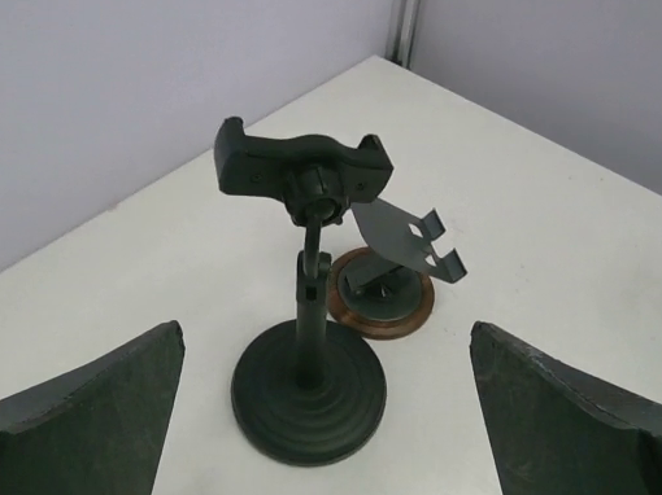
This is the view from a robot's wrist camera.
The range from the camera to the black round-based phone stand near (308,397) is 347 mm.
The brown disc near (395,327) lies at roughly 400 mm from the camera.
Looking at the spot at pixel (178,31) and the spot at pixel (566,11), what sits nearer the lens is the spot at pixel (178,31).
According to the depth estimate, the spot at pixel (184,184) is 509 mm from the camera.
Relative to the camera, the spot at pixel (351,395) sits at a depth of 352 mm.
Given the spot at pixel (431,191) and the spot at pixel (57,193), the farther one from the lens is the spot at pixel (431,191).
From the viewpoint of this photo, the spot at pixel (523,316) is 420 mm away.
